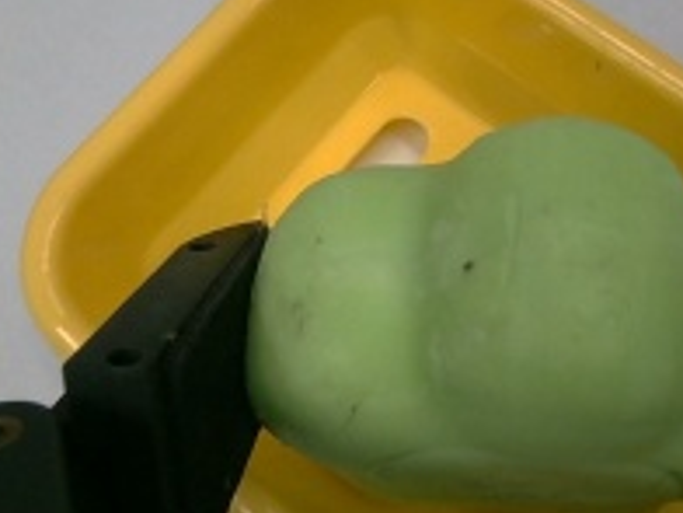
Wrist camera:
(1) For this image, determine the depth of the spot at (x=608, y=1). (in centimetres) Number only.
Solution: 15.2
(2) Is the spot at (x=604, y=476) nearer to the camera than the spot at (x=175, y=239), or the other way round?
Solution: spot at (x=604, y=476)
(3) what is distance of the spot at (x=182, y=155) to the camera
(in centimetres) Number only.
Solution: 13.5
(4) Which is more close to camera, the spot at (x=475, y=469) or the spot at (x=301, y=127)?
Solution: spot at (x=475, y=469)
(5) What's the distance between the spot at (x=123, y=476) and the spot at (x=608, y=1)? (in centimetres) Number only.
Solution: 13.3
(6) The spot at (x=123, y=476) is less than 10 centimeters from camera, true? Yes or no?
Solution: yes
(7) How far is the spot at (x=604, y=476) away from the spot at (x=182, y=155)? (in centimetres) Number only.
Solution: 9.2
